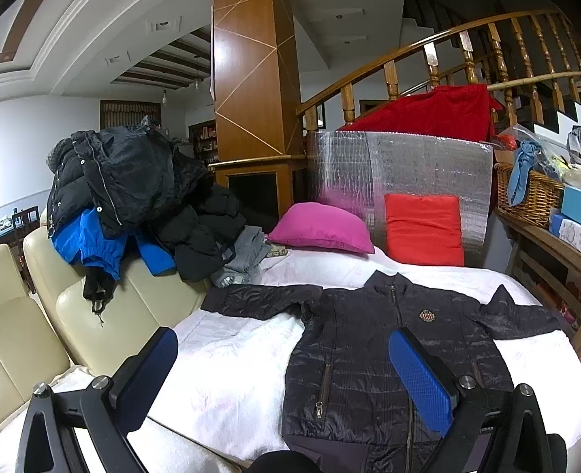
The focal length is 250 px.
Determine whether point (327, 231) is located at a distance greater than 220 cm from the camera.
No
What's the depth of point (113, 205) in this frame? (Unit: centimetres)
~48 cm
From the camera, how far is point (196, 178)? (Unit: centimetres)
~69 cm
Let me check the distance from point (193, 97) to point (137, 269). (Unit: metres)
~5.15 m
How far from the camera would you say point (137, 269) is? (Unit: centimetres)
~60 cm
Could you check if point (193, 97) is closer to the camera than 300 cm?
No
